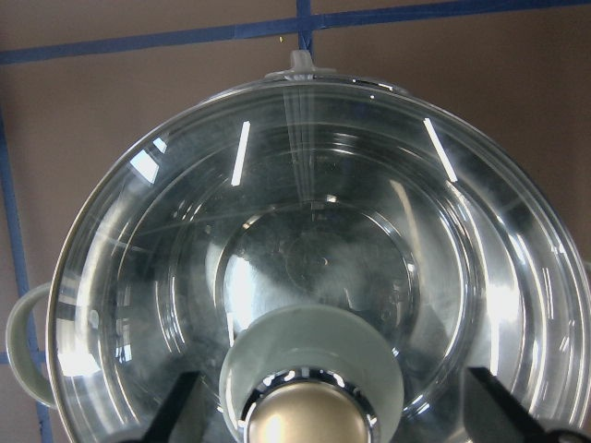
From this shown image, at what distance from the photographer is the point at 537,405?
0.193 m

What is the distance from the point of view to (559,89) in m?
0.293

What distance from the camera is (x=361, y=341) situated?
0.501ft

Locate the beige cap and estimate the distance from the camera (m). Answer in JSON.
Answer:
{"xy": [308, 417], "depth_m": 0.130}

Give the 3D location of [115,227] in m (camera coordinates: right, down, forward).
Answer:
(-0.086, 0.004, 0.197)

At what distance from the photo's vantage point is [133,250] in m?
0.211

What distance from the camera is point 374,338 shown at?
157 millimetres

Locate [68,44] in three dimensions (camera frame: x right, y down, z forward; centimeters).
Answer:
(-17.3, -12.9, 31.6)

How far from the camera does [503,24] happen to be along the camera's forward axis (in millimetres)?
291

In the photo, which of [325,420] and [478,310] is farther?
[478,310]

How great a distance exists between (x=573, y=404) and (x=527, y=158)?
176 mm

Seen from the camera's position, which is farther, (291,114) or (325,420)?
(291,114)

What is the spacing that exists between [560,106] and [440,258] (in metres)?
0.145

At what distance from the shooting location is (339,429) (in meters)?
0.131

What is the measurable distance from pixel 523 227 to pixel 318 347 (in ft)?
0.348

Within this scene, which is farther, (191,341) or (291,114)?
(191,341)

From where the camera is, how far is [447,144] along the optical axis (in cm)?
18.2

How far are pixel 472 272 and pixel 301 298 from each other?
11.0 cm
